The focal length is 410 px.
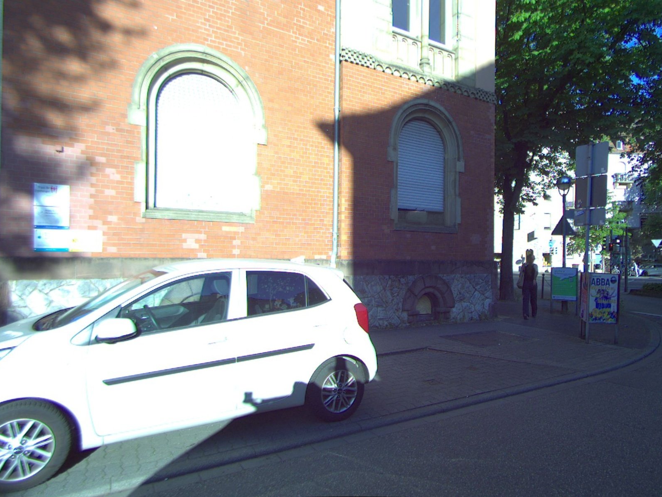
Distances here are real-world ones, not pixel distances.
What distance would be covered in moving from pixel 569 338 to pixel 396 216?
4045mm

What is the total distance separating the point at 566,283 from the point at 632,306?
3714mm

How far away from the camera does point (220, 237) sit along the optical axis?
713 centimetres

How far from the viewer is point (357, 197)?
8132 millimetres

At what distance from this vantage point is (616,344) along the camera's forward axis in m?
6.94

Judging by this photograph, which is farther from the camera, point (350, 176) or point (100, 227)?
point (350, 176)

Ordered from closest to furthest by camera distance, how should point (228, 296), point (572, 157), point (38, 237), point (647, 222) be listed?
point (228, 296), point (38, 237), point (572, 157), point (647, 222)

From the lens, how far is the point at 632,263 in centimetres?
4223

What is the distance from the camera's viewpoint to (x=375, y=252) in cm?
837

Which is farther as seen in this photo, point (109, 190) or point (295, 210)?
point (295, 210)

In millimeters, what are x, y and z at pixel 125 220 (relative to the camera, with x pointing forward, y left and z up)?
(6466, 3151, 405)

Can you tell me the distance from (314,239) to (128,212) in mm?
3183

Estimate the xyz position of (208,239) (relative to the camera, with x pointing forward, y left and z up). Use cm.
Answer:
(700, 205, 14)

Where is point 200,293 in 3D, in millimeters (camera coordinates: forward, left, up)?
(4625, 1444, -478)

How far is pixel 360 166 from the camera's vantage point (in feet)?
26.8

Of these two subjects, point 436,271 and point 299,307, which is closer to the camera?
point 299,307

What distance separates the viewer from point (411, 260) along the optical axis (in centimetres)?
867

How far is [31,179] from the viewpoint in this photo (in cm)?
596

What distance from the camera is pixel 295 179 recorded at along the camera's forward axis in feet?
25.4

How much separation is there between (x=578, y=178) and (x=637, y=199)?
56915 millimetres

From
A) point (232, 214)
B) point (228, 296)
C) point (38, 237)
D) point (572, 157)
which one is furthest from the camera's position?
point (572, 157)

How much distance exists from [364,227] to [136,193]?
4076 millimetres

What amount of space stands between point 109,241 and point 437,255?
20.9ft
